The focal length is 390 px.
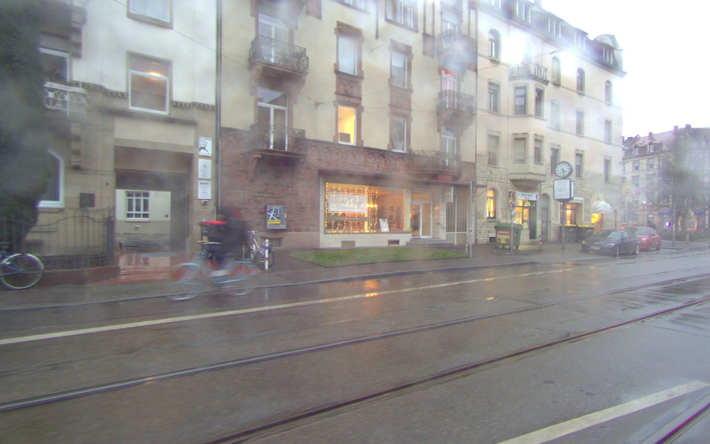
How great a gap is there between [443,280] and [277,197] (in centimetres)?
990

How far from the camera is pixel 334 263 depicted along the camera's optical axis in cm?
1268

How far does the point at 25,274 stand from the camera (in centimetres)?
815

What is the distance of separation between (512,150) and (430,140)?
7694 millimetres

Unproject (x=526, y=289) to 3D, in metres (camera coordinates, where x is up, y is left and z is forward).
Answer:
(-1.50, -3.98, 9.05)

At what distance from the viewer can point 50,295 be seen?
7453 millimetres

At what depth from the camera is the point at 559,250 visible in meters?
21.1

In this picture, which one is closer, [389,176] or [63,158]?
[63,158]

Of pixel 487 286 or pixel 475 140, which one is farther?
pixel 475 140

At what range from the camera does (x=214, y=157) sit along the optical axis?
16158 millimetres

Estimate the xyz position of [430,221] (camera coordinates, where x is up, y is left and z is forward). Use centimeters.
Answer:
(2, -467, 2407)

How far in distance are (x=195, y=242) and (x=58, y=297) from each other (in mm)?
8071

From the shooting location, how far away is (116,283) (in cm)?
886

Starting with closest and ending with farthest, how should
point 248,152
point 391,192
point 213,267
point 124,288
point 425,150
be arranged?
point 213,267
point 124,288
point 248,152
point 425,150
point 391,192

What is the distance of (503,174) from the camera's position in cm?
2718

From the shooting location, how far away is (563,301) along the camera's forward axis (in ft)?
24.4

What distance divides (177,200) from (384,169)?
11.3 meters

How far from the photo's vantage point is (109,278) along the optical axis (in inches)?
364

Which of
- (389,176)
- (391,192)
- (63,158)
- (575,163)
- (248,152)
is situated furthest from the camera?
(575,163)

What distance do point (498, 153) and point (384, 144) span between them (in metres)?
10.0

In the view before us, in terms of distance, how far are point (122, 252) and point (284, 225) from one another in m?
6.47

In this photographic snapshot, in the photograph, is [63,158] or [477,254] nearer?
[63,158]

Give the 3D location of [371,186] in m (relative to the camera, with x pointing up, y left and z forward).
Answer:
(1.93, -0.93, 21.61)
